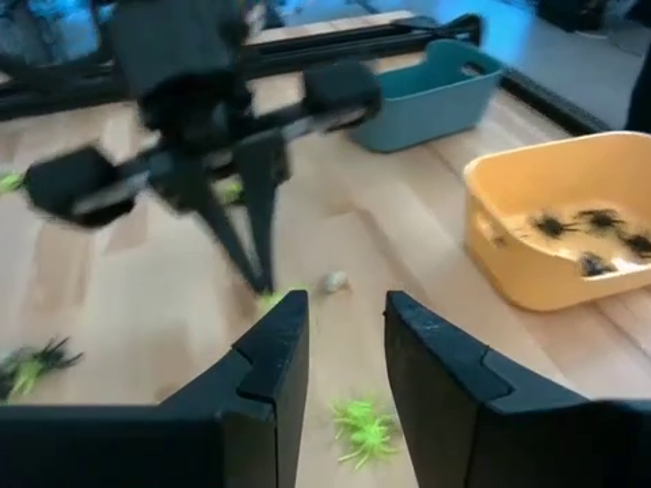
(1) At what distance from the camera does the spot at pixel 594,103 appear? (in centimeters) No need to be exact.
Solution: I'd estimate 222cm.
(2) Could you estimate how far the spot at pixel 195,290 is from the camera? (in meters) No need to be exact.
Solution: 0.30m from the camera.
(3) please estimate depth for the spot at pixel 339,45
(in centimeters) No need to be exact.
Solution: Looks like 59cm.
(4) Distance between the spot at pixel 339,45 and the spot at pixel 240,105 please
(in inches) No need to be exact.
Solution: I get 16in.
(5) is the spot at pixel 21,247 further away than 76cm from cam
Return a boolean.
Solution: false
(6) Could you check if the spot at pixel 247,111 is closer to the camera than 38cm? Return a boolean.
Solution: true
